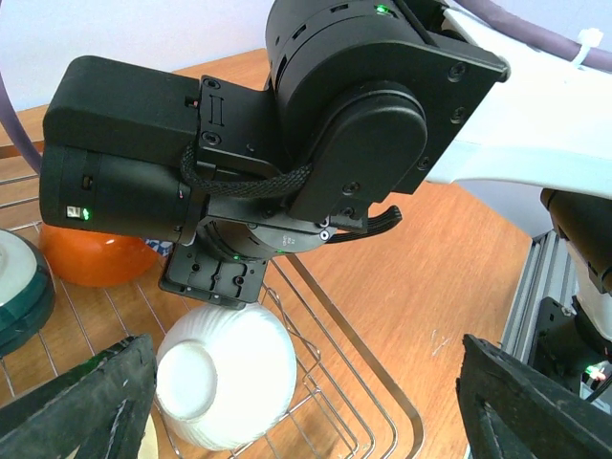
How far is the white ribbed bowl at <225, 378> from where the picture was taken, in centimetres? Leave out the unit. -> 25.9
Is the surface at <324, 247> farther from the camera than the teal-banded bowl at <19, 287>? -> yes
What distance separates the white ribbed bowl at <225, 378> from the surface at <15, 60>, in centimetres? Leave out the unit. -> 47.0
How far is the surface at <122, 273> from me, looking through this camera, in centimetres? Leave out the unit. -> 36.7
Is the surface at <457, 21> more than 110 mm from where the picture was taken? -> yes
